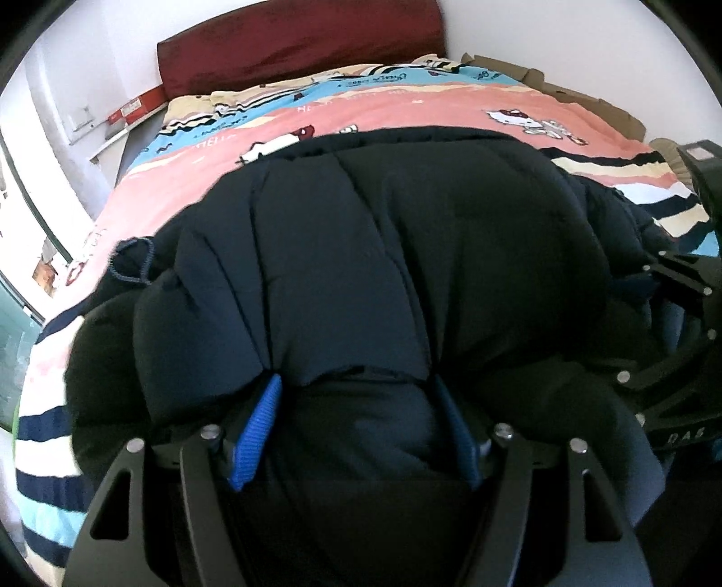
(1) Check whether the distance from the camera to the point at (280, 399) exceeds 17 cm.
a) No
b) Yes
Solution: a
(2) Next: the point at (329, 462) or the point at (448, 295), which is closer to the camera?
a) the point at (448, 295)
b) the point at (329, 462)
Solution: b
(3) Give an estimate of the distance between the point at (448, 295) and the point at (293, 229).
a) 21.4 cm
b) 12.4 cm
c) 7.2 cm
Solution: c
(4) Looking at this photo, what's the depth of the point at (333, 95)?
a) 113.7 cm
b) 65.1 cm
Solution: b
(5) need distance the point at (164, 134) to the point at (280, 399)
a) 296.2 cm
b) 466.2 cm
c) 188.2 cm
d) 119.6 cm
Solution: d
